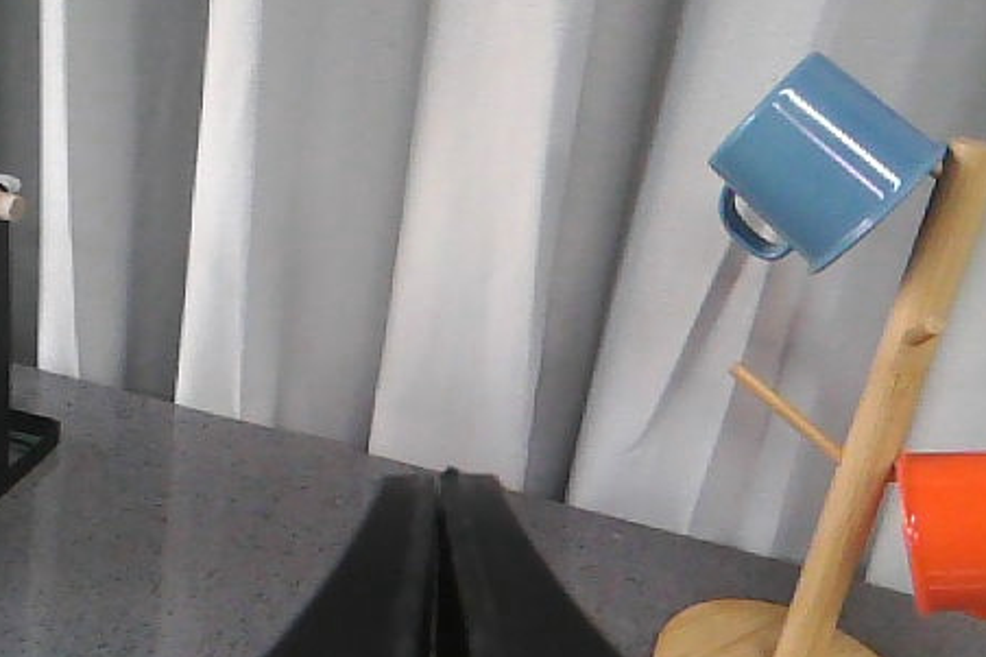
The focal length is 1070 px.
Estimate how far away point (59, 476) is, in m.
0.623
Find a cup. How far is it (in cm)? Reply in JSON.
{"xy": [821, 160], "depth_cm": 42.8}
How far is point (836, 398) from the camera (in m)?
0.624
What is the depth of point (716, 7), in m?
0.557
